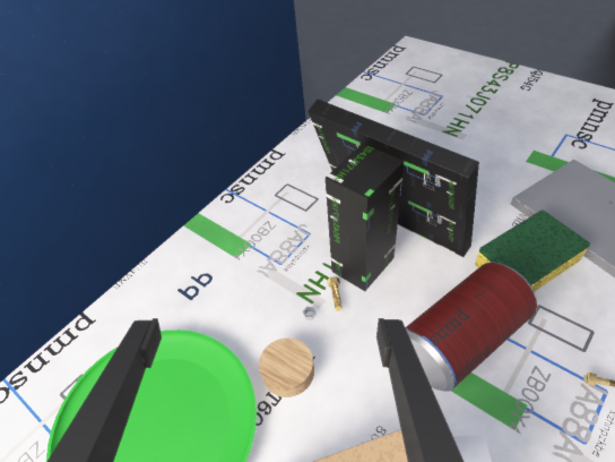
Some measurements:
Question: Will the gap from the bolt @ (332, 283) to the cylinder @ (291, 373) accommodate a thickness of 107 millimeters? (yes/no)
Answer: no

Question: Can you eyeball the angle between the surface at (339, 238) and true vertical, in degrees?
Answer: 0 degrees

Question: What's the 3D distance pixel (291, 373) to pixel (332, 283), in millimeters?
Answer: 116 millimeters

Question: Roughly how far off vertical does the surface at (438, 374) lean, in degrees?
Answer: 1 degree

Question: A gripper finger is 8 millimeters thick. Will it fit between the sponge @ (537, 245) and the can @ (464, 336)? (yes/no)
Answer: yes

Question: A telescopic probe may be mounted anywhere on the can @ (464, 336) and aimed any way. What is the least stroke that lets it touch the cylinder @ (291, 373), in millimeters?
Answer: 81 millimeters

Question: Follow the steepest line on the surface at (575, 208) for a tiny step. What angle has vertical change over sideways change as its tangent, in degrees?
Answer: 0 degrees

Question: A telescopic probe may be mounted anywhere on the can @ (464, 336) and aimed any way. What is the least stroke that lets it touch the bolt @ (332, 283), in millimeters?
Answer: 73 millimeters

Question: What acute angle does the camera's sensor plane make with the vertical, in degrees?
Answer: 48 degrees

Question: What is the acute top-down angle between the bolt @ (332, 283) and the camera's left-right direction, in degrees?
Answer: 83 degrees

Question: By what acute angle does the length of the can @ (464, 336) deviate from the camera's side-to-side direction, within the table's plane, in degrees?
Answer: 38 degrees

